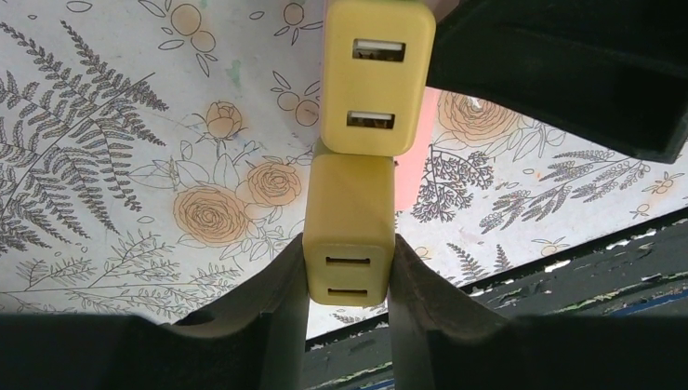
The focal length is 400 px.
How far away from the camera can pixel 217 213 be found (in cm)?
21.4

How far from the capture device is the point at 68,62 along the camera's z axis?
6.71 inches

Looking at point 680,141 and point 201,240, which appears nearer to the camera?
point 680,141

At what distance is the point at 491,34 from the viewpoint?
0.364ft

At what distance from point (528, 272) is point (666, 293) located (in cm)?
9.3

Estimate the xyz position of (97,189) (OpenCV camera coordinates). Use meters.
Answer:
(-0.126, -0.003, 0.207)

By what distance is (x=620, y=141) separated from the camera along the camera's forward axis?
9.9 cm

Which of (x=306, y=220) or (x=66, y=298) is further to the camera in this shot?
(x=66, y=298)

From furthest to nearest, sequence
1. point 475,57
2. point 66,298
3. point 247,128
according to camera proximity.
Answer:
point 66,298 → point 247,128 → point 475,57

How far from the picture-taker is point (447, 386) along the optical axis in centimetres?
5.5

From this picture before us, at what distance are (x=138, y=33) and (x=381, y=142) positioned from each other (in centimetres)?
12.0

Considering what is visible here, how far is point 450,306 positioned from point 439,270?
162 millimetres

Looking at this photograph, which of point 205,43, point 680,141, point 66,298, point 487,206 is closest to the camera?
point 680,141

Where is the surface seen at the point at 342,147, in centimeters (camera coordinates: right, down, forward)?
(0.0, -1.3, 11.0)

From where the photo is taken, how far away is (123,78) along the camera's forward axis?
0.174m

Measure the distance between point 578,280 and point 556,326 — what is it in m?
0.242

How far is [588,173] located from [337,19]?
0.166 meters

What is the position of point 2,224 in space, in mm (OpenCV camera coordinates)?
(-186, 16, 221)

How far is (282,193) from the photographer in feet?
0.676

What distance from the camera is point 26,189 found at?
0.208 m

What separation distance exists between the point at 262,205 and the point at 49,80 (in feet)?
0.353

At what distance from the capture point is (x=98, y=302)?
25.6 cm

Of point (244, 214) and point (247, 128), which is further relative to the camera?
point (244, 214)
